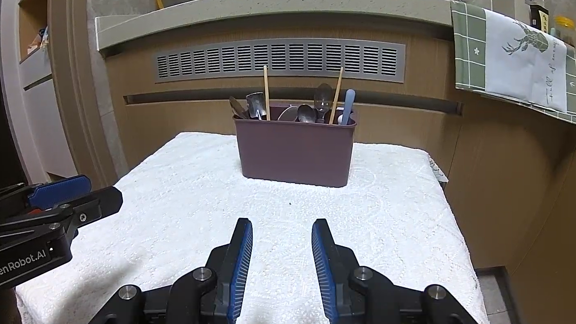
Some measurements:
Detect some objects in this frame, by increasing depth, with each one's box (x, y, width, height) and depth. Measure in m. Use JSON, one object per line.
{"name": "purple plastic bin", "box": [234, 104, 123, 83], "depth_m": 0.378}
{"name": "blue handled utensil", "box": [340, 89, 15, 36], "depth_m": 0.380}
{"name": "metal spoon", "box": [314, 83, 19, 40], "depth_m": 0.399}
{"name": "metal spoon", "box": [297, 104, 20, 19], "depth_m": 0.408}
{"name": "metal spoon", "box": [278, 106, 20, 16], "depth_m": 0.420}

